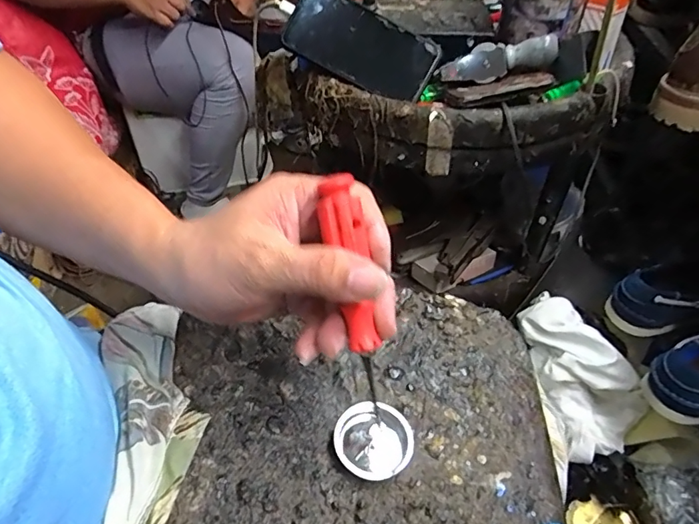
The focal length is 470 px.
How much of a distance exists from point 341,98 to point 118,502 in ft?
1.362

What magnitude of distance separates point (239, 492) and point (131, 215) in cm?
16.6

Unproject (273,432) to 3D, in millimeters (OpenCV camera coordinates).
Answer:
(-46, 104, 285)

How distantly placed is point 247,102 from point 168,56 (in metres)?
0.174

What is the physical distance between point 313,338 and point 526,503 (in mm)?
163

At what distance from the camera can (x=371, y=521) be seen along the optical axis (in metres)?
0.254

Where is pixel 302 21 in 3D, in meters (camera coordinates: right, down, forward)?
(-0.051, -0.256, 0.510)

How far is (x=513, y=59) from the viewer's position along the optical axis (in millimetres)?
482

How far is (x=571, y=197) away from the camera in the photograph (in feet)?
2.269

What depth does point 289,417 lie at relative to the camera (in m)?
0.294

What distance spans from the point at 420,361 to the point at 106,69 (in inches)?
38.46

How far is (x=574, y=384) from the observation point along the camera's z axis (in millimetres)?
625

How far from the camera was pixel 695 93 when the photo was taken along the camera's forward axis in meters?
0.497

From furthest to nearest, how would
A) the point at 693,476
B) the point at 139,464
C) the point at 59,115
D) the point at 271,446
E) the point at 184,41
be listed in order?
the point at 184,41 → the point at 693,476 → the point at 59,115 → the point at 271,446 → the point at 139,464

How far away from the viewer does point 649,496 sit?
0.573m

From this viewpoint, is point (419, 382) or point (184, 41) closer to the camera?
point (419, 382)

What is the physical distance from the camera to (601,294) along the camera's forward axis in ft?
2.328

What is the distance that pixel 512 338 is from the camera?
35.7 centimetres

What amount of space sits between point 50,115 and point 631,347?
2.394ft

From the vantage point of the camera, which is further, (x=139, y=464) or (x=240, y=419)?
(x=240, y=419)

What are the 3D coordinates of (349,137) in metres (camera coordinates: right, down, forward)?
(0.000, -0.138, 0.525)

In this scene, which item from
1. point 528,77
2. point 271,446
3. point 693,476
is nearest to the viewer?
point 271,446

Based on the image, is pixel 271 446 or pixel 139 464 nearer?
pixel 139 464
